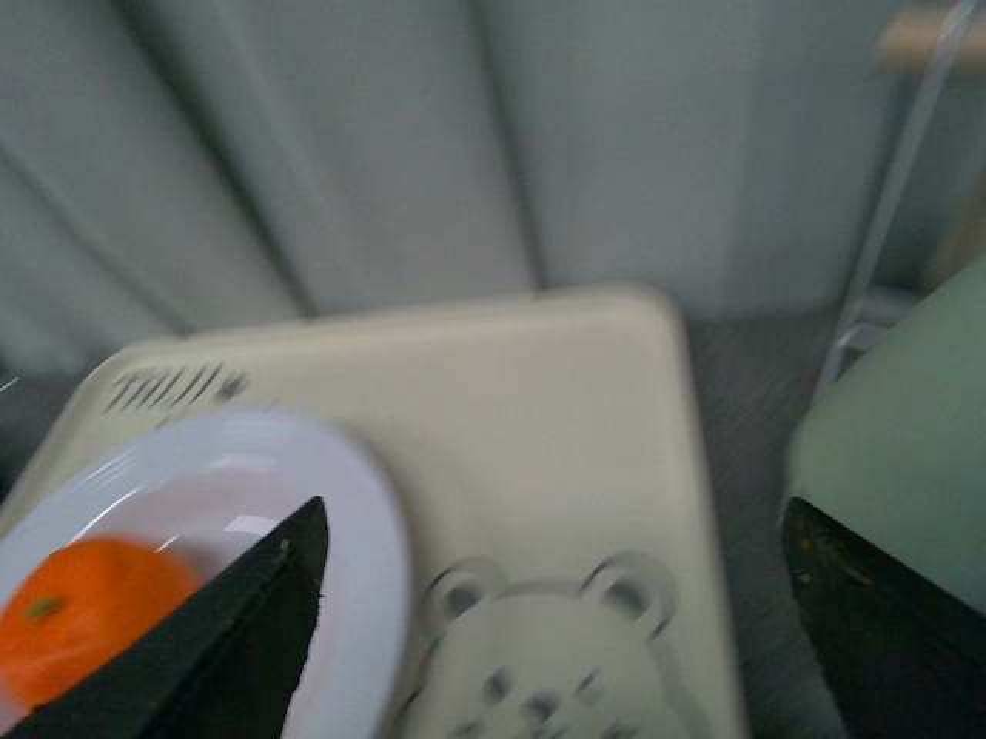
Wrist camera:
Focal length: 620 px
Q1. The plate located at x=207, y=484 within 50 centimeters of the fingers' ends? Reply YES or NO.
A1. YES.

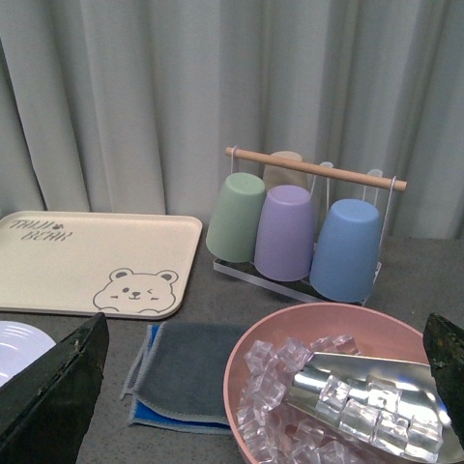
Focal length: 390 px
Q2. The scoop within 60 centimeters of the fingers' ends? Reply YES or NO.
A2. YES.

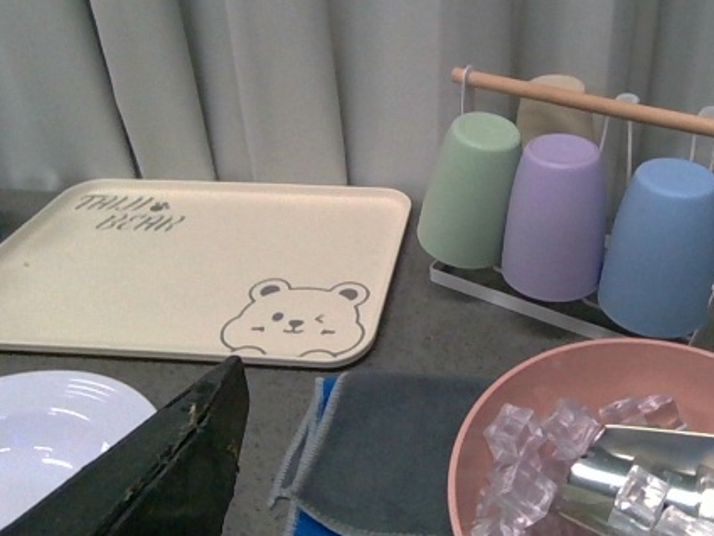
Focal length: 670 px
Q3. The scoop within 40 centimeters of the fingers' ends? Reply YES or NO.
A3. YES.

